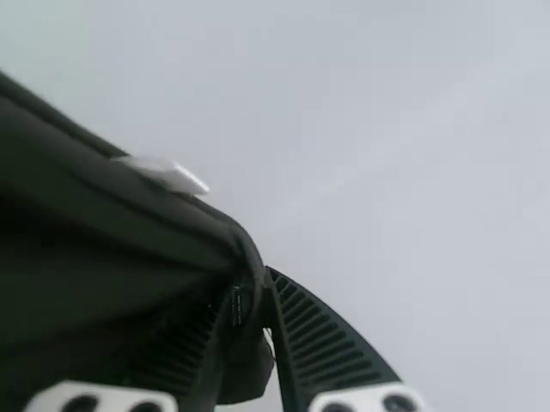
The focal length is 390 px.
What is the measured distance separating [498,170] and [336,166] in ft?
0.584

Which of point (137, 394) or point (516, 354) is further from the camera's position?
point (516, 354)

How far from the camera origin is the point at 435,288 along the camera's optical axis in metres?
0.453

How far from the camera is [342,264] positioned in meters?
0.478

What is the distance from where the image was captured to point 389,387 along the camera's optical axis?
0.247 ft

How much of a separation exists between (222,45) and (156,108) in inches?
4.57

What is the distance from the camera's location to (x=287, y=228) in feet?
1.608

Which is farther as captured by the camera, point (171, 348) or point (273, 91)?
point (273, 91)

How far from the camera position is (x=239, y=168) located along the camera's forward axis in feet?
1.608

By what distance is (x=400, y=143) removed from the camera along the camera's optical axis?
1.483ft

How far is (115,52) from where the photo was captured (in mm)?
469

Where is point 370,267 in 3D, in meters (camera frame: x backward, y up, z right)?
(-0.470, -0.074, 0.106)

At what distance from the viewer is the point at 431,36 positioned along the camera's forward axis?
0.424m

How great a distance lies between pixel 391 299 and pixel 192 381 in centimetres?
41.8

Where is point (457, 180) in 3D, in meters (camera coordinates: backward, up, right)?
(-0.442, 0.029, 0.198)
